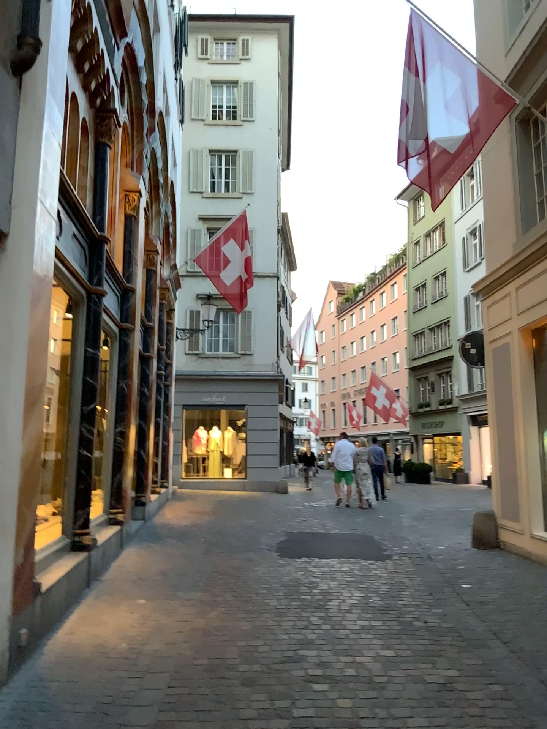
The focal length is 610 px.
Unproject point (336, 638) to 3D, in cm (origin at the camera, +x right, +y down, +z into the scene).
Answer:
(44, 194, 418)

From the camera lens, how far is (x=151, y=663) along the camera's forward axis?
12.4 ft

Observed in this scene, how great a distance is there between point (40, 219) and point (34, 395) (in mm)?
1060

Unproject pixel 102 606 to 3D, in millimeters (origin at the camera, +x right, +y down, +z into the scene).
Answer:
(-1355, 1995, 4840)

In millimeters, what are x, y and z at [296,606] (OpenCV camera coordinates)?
(192, 2006, 4867)

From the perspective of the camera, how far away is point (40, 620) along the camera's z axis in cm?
437

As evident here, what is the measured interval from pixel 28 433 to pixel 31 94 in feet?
6.48

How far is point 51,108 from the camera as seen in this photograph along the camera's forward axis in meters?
4.00

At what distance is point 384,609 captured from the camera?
15.8 ft

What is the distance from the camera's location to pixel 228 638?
4.19m

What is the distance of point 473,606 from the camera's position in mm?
4953

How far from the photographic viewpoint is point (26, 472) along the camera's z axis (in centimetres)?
365

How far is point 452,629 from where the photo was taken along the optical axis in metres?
4.40

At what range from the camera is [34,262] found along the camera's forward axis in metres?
3.57
